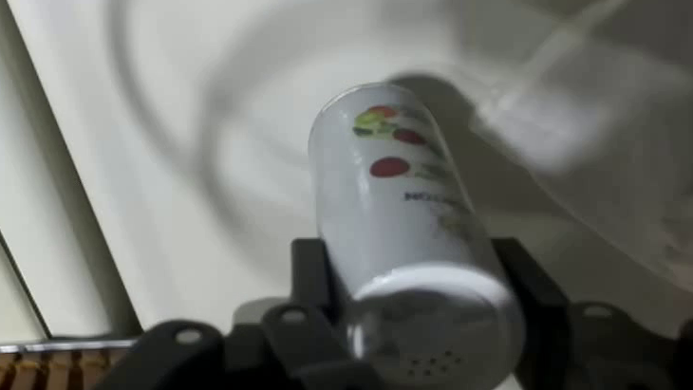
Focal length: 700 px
Is the white cylindrical shaker at [383, 183] more remote from the camera than the spot at pixel [178, 345]? True or false? -> true
Is the spot at pixel [361, 164] more remote from the camera than the spot at pixel [327, 271]? True or false? -> true
Is the spot at pixel [507, 102] more remote from the camera than the spot at pixel [509, 291]? True or false? -> true
Is the spot at pixel [501, 79] more remote from the camera than the spot at pixel [533, 265]? True or false? -> true
How far from the spot at pixel [501, 79] is the white cylindrical shaker at [383, 183]? A rough figure will do. -> 0.12 m
What is the true 3D distance from the spot at pixel [507, 102] to the spot at pixel [361, 164]? A rough figure will do. -> 0.11 m
